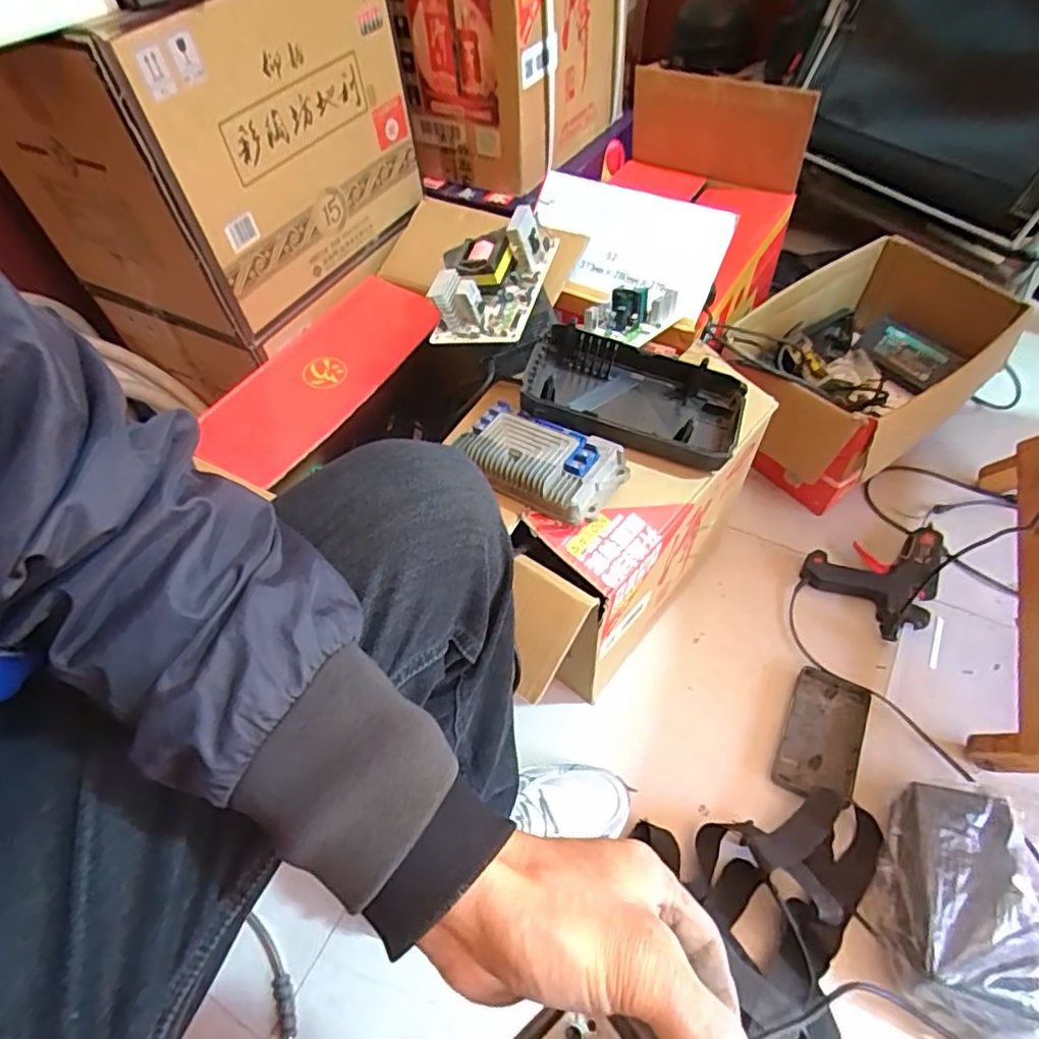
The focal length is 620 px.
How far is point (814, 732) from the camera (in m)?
0.73
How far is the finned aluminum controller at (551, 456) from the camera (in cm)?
59.9
